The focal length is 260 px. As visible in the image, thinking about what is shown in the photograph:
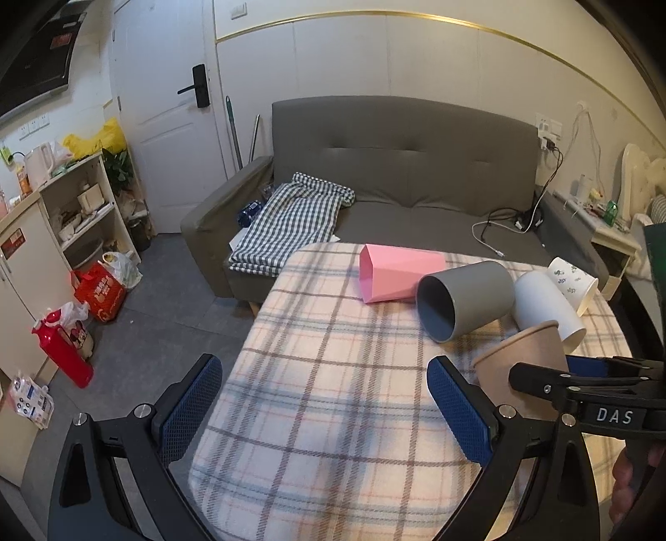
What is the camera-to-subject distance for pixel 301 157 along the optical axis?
978 millimetres

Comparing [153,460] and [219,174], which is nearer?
[153,460]

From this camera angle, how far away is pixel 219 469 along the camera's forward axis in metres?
0.159

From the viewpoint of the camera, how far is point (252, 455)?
172 mm

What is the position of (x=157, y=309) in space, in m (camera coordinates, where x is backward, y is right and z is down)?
(-1.058, -0.804, 0.119)

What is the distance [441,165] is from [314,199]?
523mm

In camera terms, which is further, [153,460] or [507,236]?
[507,236]

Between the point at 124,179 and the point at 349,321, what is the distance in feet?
5.719

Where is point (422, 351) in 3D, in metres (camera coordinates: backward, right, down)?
(-0.242, 0.101, 0.067)

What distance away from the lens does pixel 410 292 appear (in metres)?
0.273

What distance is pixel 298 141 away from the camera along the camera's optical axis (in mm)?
946

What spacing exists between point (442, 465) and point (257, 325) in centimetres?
23.6

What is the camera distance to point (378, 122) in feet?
2.733

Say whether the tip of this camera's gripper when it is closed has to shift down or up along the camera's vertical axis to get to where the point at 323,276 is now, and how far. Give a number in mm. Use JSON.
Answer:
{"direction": "up", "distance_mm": 46}

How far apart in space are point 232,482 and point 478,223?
3.409ft

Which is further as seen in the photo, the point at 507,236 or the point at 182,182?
the point at 182,182

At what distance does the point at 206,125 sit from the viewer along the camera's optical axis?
106.4cm

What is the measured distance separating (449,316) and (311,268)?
19.3 centimetres

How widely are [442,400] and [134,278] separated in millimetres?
1621

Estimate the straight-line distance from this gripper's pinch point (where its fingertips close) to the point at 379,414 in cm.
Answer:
11.2

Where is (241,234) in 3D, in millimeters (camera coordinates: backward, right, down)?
(-844, -282, -177)

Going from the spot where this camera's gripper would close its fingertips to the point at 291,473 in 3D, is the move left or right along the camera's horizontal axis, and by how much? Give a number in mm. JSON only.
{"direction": "left", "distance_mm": 24}

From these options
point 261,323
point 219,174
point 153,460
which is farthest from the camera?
point 219,174

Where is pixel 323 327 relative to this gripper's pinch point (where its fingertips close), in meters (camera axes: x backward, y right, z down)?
(-0.145, 0.000, 0.011)

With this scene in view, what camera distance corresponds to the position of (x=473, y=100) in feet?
2.374

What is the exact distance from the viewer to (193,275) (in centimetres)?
124.1

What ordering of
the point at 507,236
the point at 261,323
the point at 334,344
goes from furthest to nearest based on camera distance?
the point at 507,236 → the point at 261,323 → the point at 334,344
